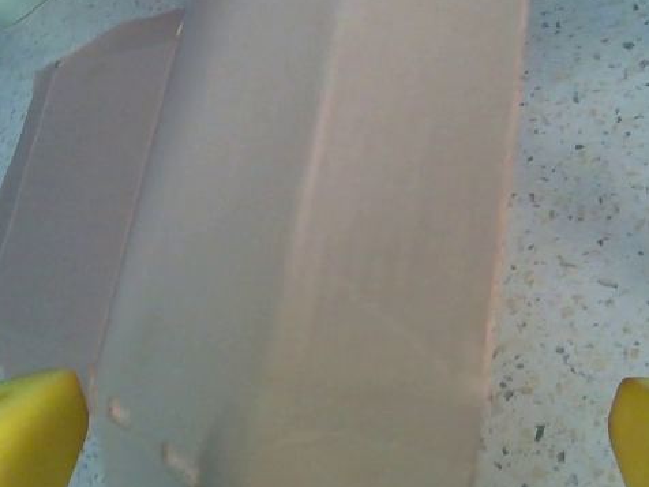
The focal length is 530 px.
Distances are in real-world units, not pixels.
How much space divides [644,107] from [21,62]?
0.37 m

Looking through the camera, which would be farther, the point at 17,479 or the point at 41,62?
the point at 41,62

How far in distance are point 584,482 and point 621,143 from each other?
0.12 meters

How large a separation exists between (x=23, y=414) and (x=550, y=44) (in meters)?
0.22

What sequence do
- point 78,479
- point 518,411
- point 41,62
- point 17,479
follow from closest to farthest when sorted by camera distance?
1. point 17,479
2. point 518,411
3. point 78,479
4. point 41,62

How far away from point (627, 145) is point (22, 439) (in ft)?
0.65

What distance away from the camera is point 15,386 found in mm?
85

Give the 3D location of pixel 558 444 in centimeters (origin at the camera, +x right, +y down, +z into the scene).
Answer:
(7.5, 6.4, 17.1)

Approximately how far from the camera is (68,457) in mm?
94

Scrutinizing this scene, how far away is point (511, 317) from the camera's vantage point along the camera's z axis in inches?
7.37

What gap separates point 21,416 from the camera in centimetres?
8.0

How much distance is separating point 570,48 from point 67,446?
0.705ft

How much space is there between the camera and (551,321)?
18.1cm

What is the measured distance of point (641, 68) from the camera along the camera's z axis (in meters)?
0.19

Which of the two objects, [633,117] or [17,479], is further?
[633,117]

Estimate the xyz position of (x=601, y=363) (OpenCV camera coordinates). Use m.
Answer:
(0.090, 0.039, 0.172)

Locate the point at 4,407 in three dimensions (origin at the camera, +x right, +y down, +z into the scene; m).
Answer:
(-0.046, 0.024, 0.079)

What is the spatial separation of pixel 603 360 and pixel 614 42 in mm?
122

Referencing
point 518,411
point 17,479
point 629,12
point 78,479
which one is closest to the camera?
point 17,479

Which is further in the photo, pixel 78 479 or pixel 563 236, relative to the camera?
pixel 78 479

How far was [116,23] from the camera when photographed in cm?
32.8

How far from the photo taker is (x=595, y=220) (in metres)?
0.18

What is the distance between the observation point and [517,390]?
0.18m
